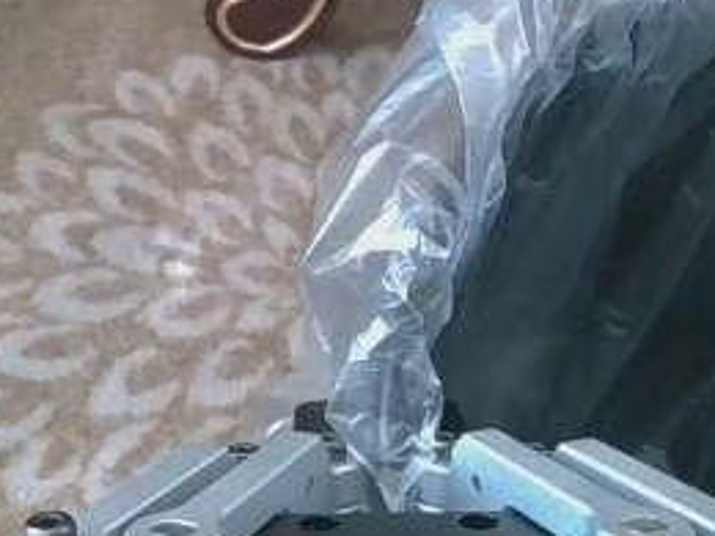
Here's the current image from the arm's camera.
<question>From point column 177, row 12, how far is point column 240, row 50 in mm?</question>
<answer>63 millimetres</answer>
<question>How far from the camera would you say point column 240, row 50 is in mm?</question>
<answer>767 millimetres</answer>
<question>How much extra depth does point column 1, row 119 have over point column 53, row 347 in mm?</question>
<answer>95 millimetres</answer>
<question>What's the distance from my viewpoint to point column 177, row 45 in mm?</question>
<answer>765 millimetres</answer>
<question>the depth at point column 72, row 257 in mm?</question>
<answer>641 millimetres</answer>
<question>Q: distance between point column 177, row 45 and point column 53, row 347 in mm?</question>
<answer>264 millimetres</answer>
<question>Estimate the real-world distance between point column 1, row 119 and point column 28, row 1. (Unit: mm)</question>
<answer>122 millimetres</answer>
